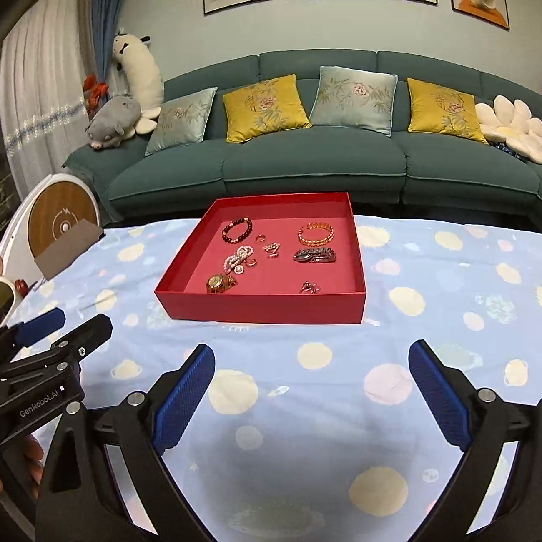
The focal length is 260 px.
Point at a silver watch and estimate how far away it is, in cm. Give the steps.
Location: (314, 255)
Edges: (294, 255), (335, 254)
Apparent size = √((335 − 294)² + (255 − 254)²) = 41 px
Physical size ≈ 5.8 cm
Distance from the camera = focal length × physical size / apparent size = 260 × 5.8 / 41 = 36.8 cm
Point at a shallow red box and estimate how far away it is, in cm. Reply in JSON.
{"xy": [264, 307], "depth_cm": 26.1}
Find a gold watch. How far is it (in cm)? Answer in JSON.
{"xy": [221, 282], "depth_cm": 31.0}
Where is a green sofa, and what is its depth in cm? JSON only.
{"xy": [309, 167], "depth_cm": 86.5}
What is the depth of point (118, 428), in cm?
4.9
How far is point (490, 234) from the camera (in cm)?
39.0
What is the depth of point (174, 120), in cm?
110.8
